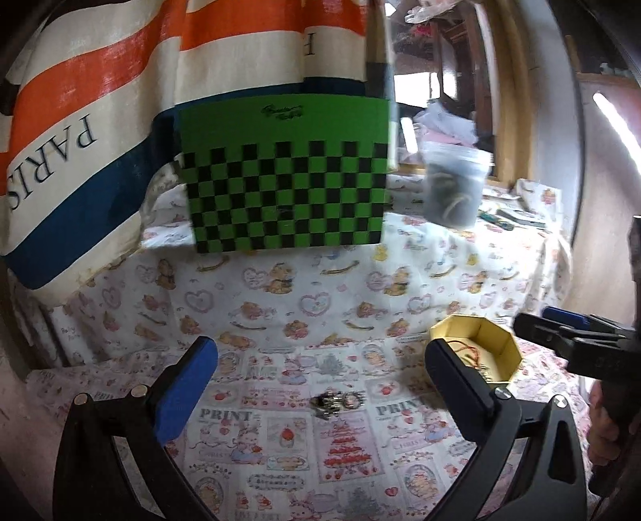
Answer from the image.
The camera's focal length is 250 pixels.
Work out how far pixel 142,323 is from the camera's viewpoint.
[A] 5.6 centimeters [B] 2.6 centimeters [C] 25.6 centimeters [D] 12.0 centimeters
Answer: [C]
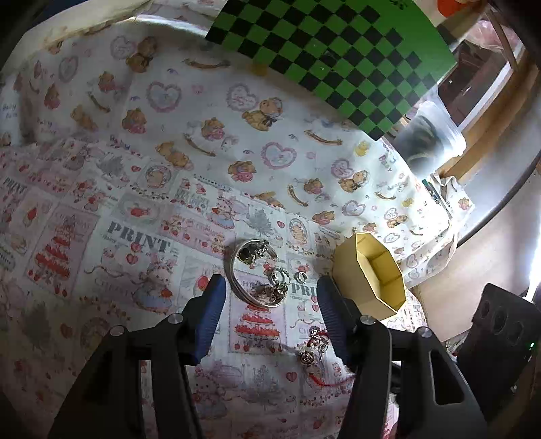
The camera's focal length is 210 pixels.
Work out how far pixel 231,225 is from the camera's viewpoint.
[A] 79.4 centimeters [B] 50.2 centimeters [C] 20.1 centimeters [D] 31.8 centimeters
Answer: [C]
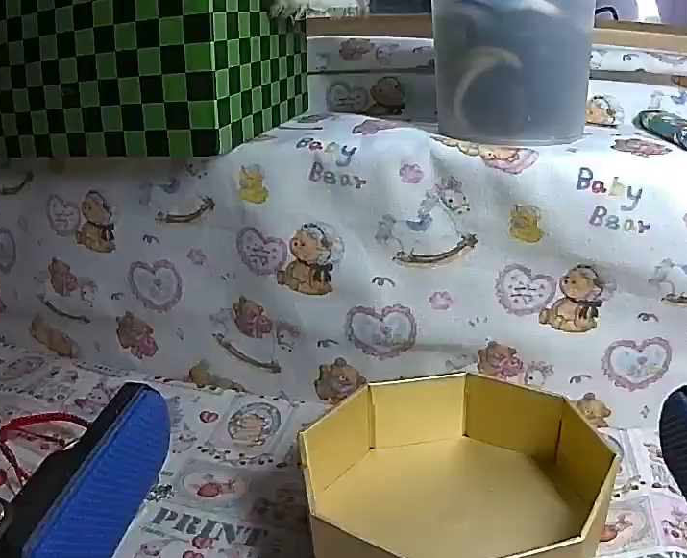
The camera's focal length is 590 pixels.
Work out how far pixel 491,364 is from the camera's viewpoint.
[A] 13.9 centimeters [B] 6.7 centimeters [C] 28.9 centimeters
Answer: [C]
